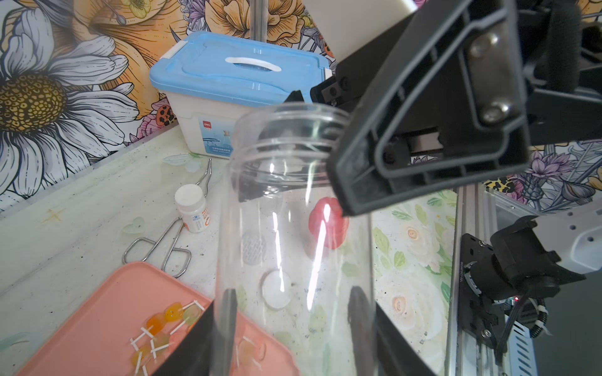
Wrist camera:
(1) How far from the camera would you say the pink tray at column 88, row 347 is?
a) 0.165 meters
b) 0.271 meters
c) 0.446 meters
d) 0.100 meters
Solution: b
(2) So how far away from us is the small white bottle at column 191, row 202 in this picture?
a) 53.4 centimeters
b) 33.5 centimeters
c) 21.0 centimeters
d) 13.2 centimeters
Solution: b
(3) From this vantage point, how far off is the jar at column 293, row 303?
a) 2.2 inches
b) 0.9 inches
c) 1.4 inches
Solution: a
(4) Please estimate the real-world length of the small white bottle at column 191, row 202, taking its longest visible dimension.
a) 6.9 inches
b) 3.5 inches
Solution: b
